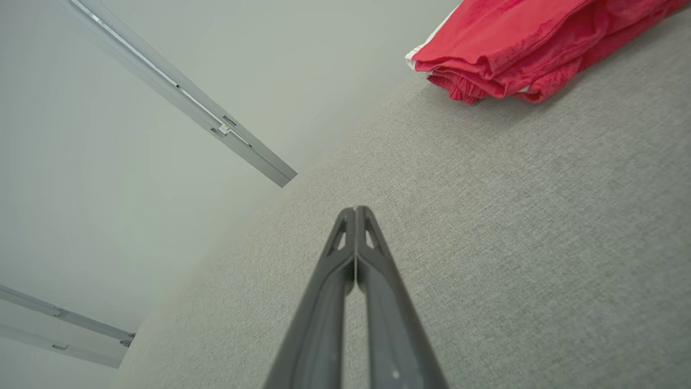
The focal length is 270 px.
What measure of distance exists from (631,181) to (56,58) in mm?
956

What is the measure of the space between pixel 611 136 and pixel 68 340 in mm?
1602

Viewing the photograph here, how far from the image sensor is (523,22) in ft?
0.626

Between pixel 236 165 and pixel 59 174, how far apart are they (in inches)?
19.02

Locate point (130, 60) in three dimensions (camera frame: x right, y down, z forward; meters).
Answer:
(-0.483, -0.304, 0.582)

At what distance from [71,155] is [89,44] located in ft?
1.006

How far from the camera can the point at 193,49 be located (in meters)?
0.601

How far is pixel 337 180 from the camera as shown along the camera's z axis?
337 mm

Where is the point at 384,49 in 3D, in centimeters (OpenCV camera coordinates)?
(10.3, -36.3, 66.1)

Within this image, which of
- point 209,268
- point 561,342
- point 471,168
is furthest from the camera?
point 209,268

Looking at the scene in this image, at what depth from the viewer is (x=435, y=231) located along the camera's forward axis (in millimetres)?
196

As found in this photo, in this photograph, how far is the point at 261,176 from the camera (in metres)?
0.804

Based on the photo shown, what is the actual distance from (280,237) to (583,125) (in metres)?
0.315

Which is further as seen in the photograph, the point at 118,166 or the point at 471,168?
the point at 118,166

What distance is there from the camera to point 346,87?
69.7 cm

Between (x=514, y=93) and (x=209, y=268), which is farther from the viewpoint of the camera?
(x=209, y=268)

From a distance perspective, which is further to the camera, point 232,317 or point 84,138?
point 84,138

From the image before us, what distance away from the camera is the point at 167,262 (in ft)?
3.056

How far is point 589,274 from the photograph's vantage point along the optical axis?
12.7cm

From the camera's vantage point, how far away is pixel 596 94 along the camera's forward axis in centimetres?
17.7

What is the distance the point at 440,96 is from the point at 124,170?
0.840 meters

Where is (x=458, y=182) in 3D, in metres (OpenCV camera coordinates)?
(0.091, -0.009, 0.210)

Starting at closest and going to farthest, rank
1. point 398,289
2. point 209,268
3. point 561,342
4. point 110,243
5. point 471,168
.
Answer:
1. point 398,289
2. point 561,342
3. point 471,168
4. point 209,268
5. point 110,243
